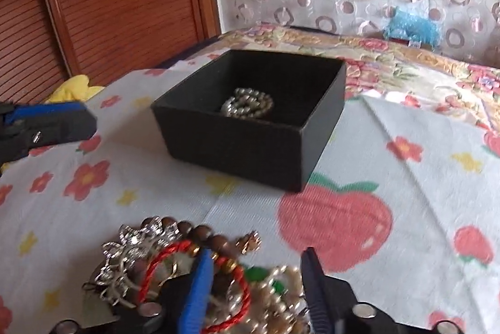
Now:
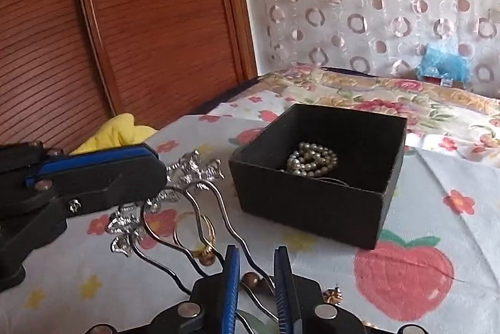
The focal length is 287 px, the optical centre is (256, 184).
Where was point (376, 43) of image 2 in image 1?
[343, 3]
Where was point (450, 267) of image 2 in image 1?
[388, 215]
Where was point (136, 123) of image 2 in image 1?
[91, 84]
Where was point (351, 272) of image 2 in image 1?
[274, 217]
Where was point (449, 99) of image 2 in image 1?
[415, 60]
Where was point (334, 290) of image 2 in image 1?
[251, 234]
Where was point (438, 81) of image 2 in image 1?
[406, 42]
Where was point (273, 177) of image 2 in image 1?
[196, 119]
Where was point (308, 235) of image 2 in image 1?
[233, 179]
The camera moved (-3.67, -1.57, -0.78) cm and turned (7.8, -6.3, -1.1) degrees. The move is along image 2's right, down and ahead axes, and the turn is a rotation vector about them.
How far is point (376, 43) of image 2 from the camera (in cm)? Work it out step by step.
In image 1: (343, 3)
Lens distortion: too large to triangulate
Depth by eye ≈ 172.6 cm
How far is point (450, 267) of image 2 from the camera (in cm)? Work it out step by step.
In image 1: (388, 215)
Lens distortion: too large to triangulate
Depth by eye ≈ 17.6 cm
